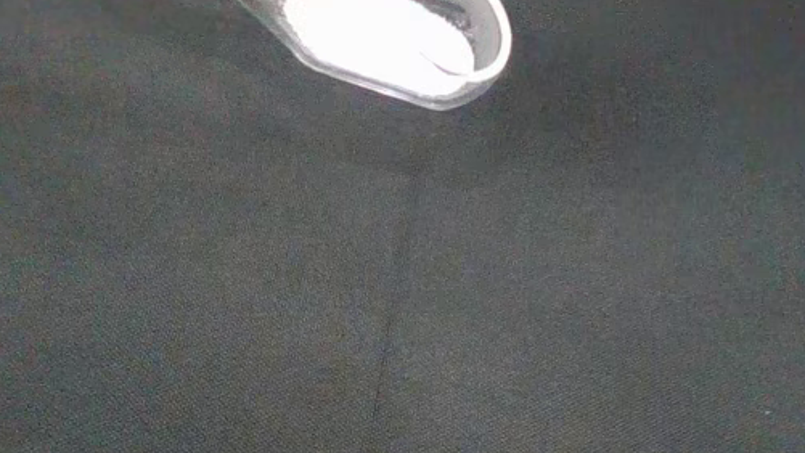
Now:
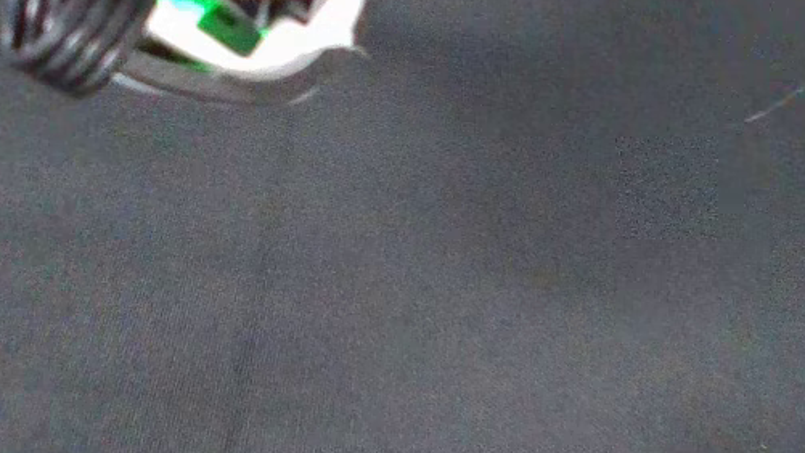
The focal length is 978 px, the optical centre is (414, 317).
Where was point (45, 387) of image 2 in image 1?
[249, 267]
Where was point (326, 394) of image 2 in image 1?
[470, 285]
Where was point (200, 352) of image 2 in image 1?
[368, 244]
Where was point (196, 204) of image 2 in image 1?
[363, 112]
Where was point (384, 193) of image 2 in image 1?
[521, 107]
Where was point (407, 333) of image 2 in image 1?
[536, 236]
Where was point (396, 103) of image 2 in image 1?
[533, 20]
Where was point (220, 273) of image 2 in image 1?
[383, 176]
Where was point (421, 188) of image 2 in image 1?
[553, 104]
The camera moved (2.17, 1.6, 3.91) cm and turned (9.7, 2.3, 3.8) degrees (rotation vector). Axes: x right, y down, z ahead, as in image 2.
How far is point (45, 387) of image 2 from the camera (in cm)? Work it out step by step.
Same point in image 1: (249, 267)
Lens distortion: small
With the camera's turn undone = (249, 267) rotated by (-9.7, -2.3, -3.8) degrees = (210, 446)
Shift in x = 210 − 45 = 165 px
Pixels from centre = 210 − 414 = -204 px
Depth = (focal length × move right − pixels from centre × move ahead) ÷ shift = (978 × 2.17 − (-204) × 3.91) ÷ 165 = (2122.26 − (-797.64)) ÷ 165 = 2919.9 ÷ 165 = 17.7 cm
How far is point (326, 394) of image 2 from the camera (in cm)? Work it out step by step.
Same point in image 1: (470, 285)
Lens distortion: small
With the camera's turn undone = (470, 285) rotated by (-9.7, -2.3, -3.8) degrees = (434, 449)
Shift in x = 434 − 326 = 108 px
Pixels from centre = 434 − 414 = 20 px
Depth = (focal length × move right − pixels from centre × move ahead) ÷ shift = (978 × 2.17 − 20 × 3.91) ÷ 108 = (2122.26 − 78.2) ÷ 108 = 2044.06 ÷ 108 = 18.9 cm
